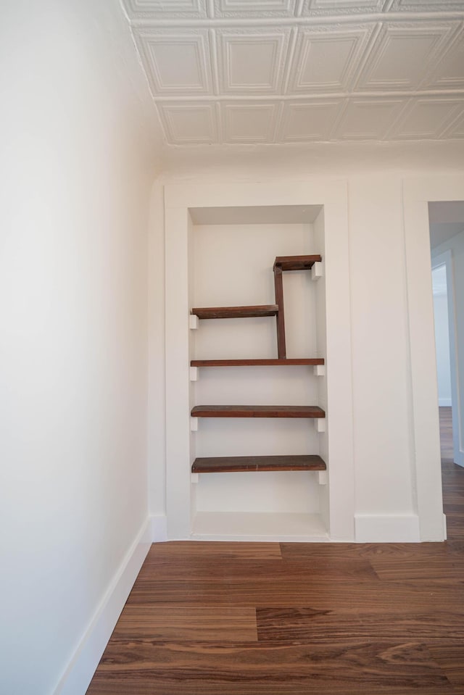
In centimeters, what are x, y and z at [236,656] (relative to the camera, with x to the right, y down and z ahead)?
(2, 108, 106)

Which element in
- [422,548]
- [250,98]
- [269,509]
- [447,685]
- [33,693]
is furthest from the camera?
[269,509]

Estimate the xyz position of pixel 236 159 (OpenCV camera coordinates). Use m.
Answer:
(0.03, -1.05, 1.69)

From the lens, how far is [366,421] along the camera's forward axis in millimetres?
1757

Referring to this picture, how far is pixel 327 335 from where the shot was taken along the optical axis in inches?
69.5

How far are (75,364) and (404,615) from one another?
159cm

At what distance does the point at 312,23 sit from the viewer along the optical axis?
102 centimetres

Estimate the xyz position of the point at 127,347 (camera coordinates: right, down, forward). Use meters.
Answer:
(-0.49, 0.00, 1.43)

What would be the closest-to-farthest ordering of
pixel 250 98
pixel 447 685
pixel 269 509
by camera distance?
pixel 447 685, pixel 250 98, pixel 269 509

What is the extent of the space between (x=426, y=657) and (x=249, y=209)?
84.8 inches

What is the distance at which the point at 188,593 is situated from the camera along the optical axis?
134 cm

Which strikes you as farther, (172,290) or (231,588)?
(172,290)

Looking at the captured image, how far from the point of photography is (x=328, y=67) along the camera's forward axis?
1.18m

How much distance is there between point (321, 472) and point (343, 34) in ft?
6.44

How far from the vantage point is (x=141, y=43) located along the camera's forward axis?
107 cm

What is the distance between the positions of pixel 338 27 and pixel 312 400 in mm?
1726

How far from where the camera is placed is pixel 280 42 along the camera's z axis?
1.07m

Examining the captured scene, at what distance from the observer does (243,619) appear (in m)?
1.21

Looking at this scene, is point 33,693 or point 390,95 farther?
point 390,95

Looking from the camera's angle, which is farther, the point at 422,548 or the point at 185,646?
the point at 422,548

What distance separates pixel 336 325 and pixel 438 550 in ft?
4.35

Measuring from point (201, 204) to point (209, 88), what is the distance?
60cm

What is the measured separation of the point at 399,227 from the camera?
1.80 metres
